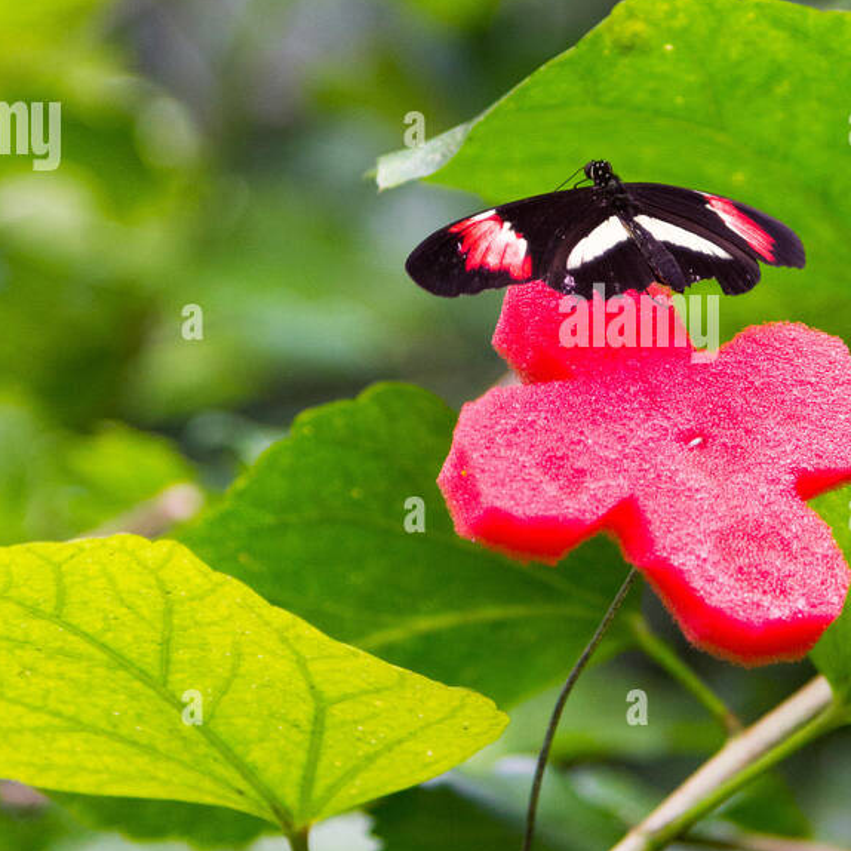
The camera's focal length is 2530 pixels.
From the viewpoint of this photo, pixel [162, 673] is 38 centimetres away.
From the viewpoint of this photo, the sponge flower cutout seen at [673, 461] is 37 centimetres away.
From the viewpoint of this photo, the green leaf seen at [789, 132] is 42 centimetres away.
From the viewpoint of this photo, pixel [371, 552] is 45 centimetres away.
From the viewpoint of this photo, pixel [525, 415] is 38 centimetres away.
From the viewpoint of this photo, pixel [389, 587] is 45 centimetres away.
